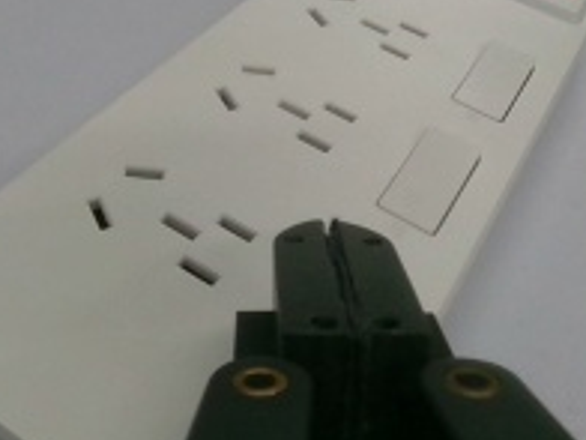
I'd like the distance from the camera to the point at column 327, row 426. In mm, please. Around 78 millimeters.
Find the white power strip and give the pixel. column 270, row 139
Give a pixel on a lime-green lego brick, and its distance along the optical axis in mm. The camera can't see the lime-green lego brick from here.
